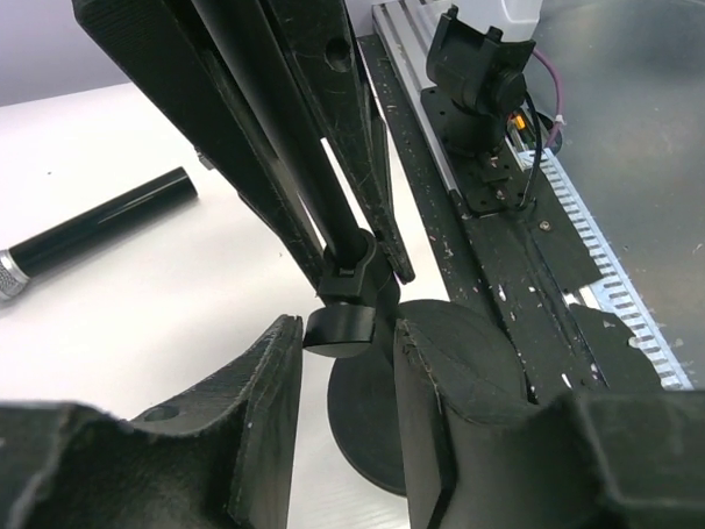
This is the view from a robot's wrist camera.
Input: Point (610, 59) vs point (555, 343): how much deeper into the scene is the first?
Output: approx. 18.7 centimetres
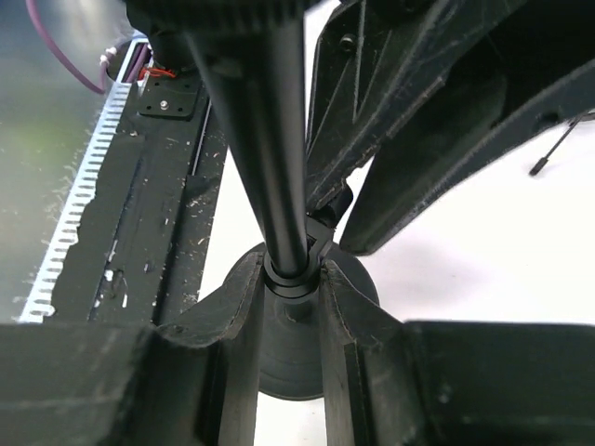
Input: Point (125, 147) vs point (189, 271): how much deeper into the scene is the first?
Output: approx. 5.7 centimetres
